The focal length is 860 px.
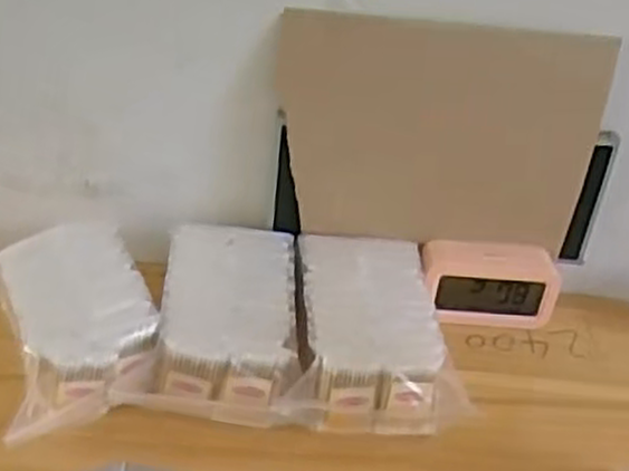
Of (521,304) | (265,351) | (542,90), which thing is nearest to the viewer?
(265,351)

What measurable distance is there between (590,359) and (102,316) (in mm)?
498

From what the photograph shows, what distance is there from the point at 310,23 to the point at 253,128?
0.392 ft

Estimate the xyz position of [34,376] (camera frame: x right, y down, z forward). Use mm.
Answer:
(-239, 121, 719)

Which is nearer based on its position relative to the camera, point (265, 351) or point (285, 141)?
point (265, 351)

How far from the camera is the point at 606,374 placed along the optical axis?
35.35 inches

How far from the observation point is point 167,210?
906 millimetres

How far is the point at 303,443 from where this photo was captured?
79.8cm

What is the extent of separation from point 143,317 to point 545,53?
44.1cm

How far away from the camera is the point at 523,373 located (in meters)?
0.897

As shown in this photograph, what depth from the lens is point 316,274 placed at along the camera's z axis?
850mm

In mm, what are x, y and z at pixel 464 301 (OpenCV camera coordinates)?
(156, 70, 918)

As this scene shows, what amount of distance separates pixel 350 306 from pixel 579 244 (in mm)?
274

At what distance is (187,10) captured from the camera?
2.684 ft

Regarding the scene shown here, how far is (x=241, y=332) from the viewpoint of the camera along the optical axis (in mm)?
770

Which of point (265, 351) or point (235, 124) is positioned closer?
point (265, 351)

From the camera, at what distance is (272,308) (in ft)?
2.634

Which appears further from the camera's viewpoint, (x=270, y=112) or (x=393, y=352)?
(x=270, y=112)

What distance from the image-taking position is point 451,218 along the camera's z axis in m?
0.879

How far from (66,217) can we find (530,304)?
1.632ft

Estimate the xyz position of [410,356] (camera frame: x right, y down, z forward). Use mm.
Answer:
(85, 108, 776)

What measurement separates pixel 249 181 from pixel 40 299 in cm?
25.0

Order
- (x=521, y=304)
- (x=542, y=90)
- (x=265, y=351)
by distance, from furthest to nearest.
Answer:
(x=521, y=304)
(x=542, y=90)
(x=265, y=351)
